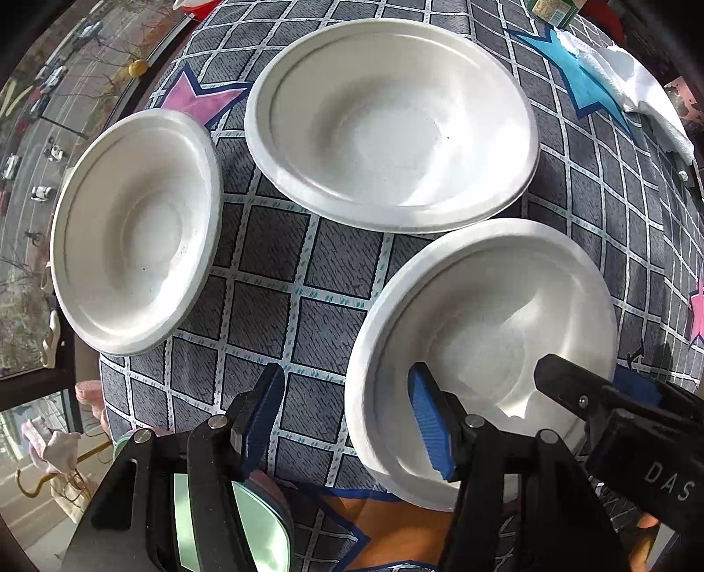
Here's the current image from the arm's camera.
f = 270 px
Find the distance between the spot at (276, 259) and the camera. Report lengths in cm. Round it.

12 centimetres

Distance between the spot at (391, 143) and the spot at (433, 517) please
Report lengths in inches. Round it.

9 inches

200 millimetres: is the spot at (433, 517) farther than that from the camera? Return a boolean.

false

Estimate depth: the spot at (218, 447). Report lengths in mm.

62 millimetres

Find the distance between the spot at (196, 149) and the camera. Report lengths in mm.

94 millimetres

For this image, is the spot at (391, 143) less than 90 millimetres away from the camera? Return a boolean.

false

